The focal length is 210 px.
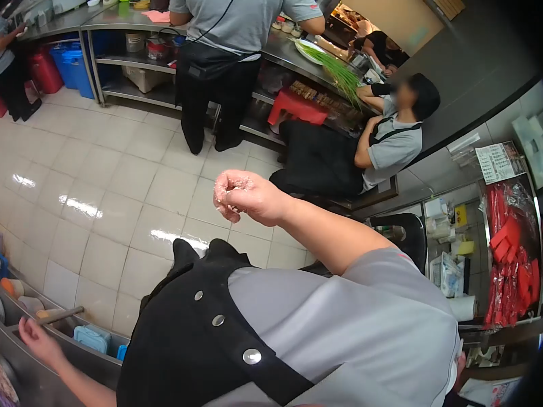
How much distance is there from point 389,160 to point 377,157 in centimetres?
5.7

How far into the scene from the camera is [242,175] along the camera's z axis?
0.319 m

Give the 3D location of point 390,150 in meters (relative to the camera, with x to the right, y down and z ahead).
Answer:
(0.543, -0.238, 0.810)

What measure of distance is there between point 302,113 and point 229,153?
63.8 cm

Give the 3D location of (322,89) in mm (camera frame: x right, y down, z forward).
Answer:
(313, -659, 1057)

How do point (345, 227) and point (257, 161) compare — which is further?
point (257, 161)

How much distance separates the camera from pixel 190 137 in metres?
1.209

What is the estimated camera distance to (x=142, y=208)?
1.128m

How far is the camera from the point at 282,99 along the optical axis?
1.169m

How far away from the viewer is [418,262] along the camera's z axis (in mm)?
926

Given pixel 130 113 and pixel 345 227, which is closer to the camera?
pixel 345 227

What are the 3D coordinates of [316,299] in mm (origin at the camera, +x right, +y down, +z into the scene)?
(44, 90, 180)

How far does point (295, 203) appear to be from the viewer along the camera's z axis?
1.096 ft

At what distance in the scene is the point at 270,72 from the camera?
1026 millimetres

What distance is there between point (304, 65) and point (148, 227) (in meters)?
1.327

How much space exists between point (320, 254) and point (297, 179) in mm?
824

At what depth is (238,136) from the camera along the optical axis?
1.403 meters

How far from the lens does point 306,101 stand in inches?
45.29

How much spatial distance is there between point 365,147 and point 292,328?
3.215 feet

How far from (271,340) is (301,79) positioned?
3.985ft
